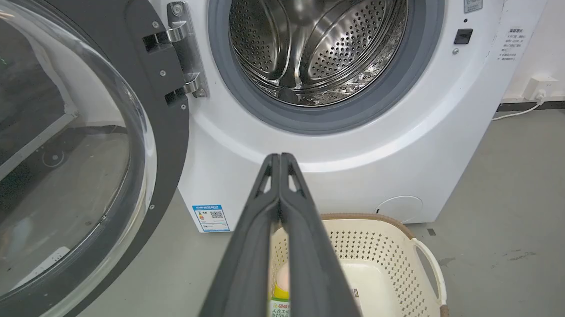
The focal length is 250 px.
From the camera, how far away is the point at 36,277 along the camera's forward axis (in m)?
0.259

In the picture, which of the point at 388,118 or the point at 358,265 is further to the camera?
the point at 358,265

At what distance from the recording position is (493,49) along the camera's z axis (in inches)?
12.88

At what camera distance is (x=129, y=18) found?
0.246 m

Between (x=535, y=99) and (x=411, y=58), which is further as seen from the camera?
(x=535, y=99)

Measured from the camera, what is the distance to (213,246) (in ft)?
2.081

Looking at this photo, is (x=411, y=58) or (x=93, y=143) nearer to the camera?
(x=93, y=143)

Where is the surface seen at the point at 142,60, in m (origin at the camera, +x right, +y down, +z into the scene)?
(-0.162, -0.113, 0.272)

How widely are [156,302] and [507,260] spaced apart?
81.6cm

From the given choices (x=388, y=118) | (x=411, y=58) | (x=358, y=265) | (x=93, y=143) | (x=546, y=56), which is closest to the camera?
(x=93, y=143)

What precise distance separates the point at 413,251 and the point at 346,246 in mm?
147

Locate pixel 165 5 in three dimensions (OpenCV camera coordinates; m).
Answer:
(-0.157, -0.204, 0.310)

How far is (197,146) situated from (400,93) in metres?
0.366

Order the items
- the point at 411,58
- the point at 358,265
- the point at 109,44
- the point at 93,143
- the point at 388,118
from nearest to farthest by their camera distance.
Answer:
the point at 109,44 → the point at 93,143 → the point at 411,58 → the point at 388,118 → the point at 358,265

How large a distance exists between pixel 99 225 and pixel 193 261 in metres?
0.351

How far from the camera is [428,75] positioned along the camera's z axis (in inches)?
14.79

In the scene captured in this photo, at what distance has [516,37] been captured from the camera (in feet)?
1.035

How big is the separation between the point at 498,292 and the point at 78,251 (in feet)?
2.492

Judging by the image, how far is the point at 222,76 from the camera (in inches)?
14.80

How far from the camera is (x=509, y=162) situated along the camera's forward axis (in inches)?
30.63

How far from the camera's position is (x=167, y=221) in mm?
705

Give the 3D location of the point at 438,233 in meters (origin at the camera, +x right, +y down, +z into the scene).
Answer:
(0.400, 0.193, 0.622)

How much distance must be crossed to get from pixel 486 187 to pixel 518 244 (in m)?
0.188
